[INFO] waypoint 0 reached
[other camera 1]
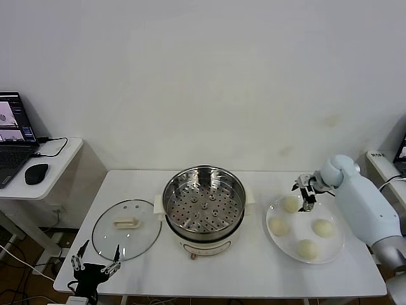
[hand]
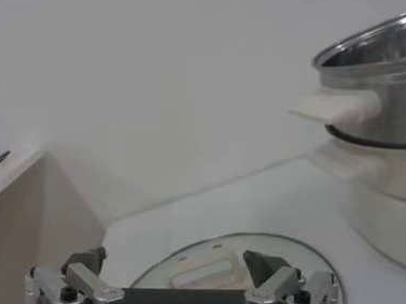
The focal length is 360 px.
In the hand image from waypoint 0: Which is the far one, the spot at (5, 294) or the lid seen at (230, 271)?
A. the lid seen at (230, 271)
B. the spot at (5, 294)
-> B.
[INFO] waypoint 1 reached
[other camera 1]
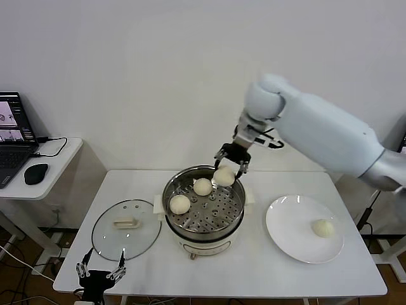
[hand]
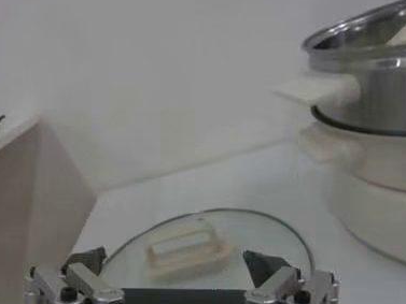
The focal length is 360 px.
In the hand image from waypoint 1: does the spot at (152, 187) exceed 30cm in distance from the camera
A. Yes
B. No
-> A.
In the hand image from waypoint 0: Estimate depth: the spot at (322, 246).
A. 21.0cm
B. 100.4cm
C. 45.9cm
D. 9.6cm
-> C.
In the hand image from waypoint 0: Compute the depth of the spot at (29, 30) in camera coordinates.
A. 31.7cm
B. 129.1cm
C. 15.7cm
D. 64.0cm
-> D.
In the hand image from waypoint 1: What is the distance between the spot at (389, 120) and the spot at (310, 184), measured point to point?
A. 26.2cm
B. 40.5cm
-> A.
